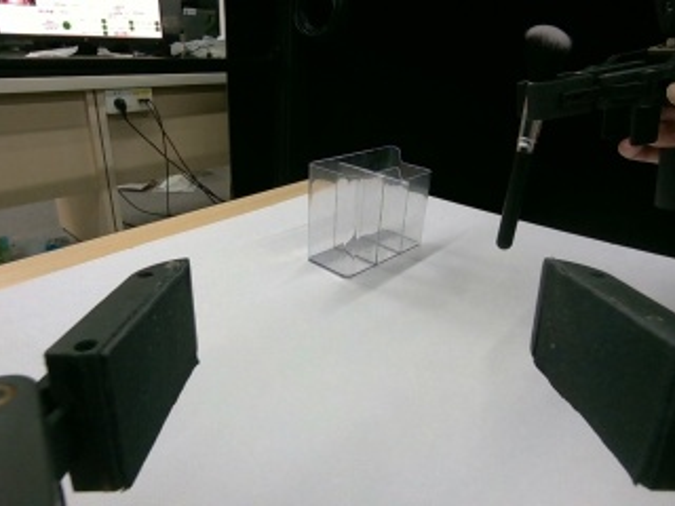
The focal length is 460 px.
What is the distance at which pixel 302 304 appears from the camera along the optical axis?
15.53 inches

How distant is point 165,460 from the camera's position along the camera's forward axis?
0.244 metres

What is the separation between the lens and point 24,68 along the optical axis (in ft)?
3.214

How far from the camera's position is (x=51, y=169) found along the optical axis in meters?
1.472

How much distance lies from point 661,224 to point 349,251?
2.603ft

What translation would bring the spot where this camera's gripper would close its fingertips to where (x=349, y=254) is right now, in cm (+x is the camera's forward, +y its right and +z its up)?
(32.5, 0.3, 0.6)

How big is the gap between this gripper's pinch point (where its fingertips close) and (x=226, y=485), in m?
0.175

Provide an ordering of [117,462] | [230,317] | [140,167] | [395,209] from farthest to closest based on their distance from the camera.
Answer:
1. [140,167]
2. [395,209]
3. [230,317]
4. [117,462]

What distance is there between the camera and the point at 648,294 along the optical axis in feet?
1.464

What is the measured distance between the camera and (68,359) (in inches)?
2.48

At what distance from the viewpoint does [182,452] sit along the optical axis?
0.250 m

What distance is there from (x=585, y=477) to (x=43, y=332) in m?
0.374

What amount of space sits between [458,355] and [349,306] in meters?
0.101

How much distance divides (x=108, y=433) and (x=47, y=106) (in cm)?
165.6

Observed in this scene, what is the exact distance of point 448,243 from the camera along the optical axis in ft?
1.758

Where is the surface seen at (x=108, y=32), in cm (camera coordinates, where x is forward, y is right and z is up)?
(173.1, -88.1, 84.8)

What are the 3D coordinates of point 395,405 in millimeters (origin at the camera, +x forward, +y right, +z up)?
(292, 37, -98)

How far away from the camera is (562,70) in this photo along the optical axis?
0.307 metres

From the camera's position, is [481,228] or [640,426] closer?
[640,426]

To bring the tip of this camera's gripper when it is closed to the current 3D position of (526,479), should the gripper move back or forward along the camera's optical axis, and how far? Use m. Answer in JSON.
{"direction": "forward", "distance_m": 0.134}

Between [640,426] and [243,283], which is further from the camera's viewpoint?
[243,283]

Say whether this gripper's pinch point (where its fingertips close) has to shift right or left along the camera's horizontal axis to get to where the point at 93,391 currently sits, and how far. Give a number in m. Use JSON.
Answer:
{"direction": "left", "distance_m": 0.042}

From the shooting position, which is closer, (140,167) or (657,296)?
(657,296)

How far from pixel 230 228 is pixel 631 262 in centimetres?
45.5

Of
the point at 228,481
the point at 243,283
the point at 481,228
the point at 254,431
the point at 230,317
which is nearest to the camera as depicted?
the point at 228,481

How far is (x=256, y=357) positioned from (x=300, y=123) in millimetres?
1299

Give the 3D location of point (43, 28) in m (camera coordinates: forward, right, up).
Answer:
(1.600, -1.051, 0.803)
